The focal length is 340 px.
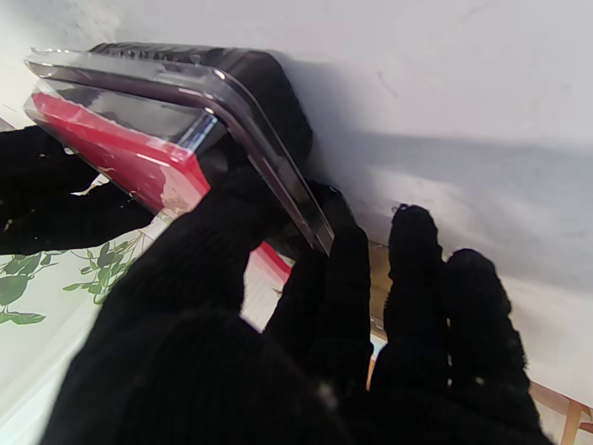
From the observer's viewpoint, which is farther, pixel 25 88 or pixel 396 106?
pixel 25 88

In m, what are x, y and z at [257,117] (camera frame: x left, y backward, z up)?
(0.013, -0.115, 0.036)

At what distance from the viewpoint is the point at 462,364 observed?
88 mm

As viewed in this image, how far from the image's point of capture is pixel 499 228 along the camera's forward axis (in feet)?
0.462

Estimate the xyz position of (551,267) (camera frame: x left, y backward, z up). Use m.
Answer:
(-0.115, -0.143, -0.020)

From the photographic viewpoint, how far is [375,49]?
0.334ft

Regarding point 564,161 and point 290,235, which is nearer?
point 564,161

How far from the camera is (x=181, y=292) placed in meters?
0.073

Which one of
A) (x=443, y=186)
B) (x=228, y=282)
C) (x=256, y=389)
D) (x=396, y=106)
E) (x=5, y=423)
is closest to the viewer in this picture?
(x=256, y=389)

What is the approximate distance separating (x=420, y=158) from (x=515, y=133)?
0.122ft

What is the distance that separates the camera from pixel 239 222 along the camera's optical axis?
0.090m

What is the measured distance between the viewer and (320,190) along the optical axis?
0.178 m

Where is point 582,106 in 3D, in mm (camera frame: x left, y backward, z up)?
(-75, -81, 30)

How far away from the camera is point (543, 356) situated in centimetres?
22.9

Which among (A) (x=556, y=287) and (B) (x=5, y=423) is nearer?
(A) (x=556, y=287)

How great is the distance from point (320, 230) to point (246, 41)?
8.1 cm

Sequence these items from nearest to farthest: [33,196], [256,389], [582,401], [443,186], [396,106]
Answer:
[256,389]
[396,106]
[443,186]
[33,196]
[582,401]

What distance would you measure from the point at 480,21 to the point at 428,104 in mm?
30

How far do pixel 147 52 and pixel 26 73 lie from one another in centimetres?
24.4

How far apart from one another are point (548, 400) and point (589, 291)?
0.292 metres

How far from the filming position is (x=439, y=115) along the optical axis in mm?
109

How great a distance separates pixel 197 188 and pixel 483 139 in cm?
9.8

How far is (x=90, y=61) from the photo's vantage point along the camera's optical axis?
0.500ft
